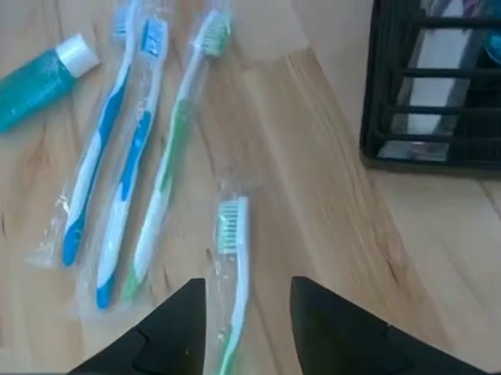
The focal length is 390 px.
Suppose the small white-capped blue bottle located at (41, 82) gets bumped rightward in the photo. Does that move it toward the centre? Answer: yes
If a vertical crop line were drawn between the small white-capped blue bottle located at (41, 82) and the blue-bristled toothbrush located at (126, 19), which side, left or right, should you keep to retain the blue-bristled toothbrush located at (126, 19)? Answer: right
